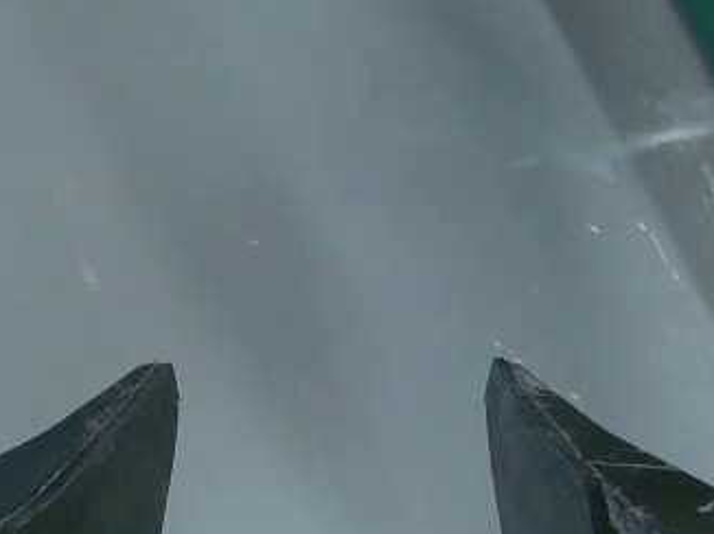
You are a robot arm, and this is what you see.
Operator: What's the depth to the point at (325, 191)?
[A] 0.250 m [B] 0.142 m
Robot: A
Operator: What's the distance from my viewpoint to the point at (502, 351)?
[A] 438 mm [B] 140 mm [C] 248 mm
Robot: C
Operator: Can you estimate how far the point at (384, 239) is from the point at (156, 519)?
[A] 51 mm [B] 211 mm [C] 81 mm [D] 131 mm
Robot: D
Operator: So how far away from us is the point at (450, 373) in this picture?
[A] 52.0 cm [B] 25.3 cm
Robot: B
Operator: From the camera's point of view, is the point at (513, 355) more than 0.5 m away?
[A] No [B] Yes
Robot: A
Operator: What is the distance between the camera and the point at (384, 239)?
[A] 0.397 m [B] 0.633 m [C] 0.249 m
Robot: C
